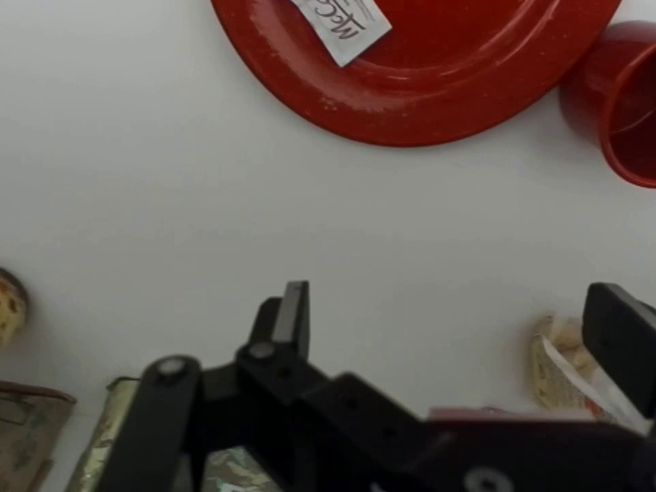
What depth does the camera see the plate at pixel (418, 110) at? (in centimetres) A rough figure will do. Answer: I'd estimate 33 cm.
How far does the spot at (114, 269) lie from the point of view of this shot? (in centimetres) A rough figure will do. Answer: 42 cm, roughly.
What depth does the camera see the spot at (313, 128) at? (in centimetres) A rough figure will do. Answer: It's roughly 35 cm from the lens.
